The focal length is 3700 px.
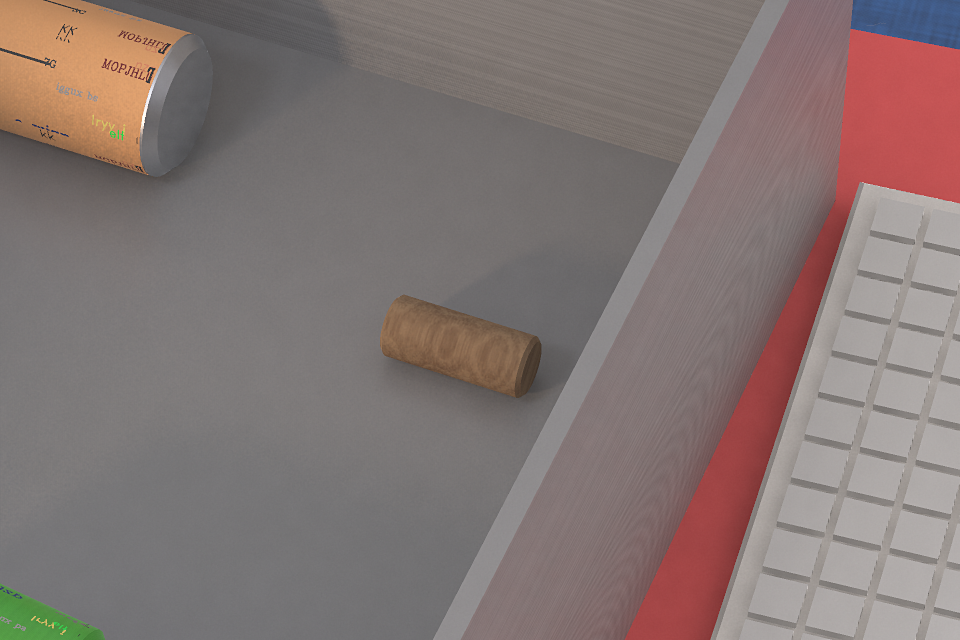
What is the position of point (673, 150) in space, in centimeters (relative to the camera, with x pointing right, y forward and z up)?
(7.0, 133.3, 6.1)

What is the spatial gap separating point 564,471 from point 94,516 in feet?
0.783

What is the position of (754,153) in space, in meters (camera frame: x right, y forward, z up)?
(0.087, 1.173, 0.053)

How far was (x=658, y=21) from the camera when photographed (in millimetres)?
1286

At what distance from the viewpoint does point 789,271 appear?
128.6 cm

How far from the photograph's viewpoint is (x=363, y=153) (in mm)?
1342

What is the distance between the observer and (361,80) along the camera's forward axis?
136.6 centimetres

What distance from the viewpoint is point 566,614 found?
1.114 meters

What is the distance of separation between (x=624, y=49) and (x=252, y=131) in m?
0.144

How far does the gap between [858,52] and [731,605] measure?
10.57 inches

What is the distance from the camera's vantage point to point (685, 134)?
132.4cm

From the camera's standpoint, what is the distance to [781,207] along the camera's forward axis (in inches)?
48.80

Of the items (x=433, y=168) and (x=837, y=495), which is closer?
(x=837, y=495)

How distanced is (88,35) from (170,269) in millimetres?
88

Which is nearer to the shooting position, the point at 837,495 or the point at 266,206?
the point at 837,495

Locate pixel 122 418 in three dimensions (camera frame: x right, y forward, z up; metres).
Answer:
(-0.122, 1.265, -0.034)

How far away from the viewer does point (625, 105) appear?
4.347 feet

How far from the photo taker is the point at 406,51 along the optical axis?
1352mm

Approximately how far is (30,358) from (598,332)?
28.6 centimetres

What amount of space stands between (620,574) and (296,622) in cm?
11.3
